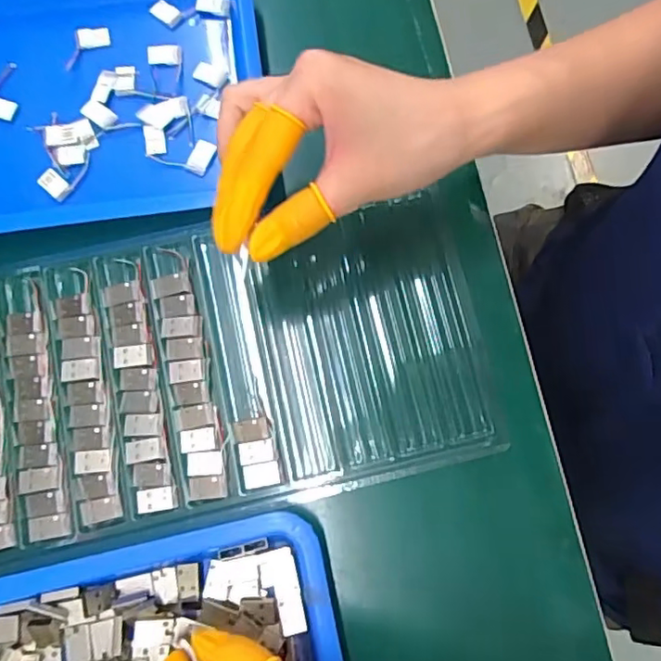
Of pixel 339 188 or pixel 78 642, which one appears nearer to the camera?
pixel 339 188

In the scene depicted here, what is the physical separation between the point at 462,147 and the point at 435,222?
94 millimetres

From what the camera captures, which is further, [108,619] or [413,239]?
[413,239]

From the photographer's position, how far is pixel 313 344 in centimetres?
33.2

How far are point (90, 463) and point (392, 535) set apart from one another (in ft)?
0.546

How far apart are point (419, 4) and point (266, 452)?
0.304m

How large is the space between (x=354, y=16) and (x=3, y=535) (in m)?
0.372

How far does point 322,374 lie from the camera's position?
1.079 ft

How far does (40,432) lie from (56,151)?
0.539ft

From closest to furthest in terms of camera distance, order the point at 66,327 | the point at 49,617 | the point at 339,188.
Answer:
the point at 339,188
the point at 49,617
the point at 66,327

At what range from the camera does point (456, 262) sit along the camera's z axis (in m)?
0.340

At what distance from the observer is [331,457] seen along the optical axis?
1.030 feet

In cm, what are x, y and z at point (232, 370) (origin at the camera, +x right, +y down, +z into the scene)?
(-5.4, 2.2, 32.5)

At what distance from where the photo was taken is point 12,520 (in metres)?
0.311

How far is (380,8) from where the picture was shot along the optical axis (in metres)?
0.382

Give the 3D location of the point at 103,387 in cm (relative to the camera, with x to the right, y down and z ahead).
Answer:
(-12.3, 3.1, 32.3)

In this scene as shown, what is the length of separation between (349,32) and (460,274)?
183 mm

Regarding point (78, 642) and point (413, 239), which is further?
point (413, 239)

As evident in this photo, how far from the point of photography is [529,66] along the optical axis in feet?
0.889

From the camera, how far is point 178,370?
12.74 inches

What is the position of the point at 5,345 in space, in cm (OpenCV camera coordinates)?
(-17.9, 0.8, 33.1)

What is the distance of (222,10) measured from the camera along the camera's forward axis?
371 mm

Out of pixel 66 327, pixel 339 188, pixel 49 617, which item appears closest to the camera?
pixel 339 188
